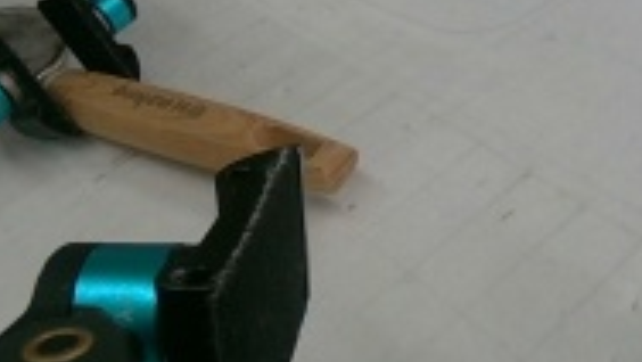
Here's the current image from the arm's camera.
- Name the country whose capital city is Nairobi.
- Nairobi is the capital of Kenya.
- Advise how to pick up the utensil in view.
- Grip it firmly by its wooden handle.
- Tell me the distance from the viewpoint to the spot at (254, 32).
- 11.5 inches
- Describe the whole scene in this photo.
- A pale, scuffed surface with faint lines fills most of the view. At the upper left, a utensil with a wooden handle and a metal part lies between black and teal gripper parts. Another black gripper part with a shiny teal section is in the foreground at the lower left.
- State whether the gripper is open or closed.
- The gripper looks open, with its black fingers spread apart.
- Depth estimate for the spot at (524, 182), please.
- 8.1 inches
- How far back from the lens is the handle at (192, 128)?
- 8.9 inches
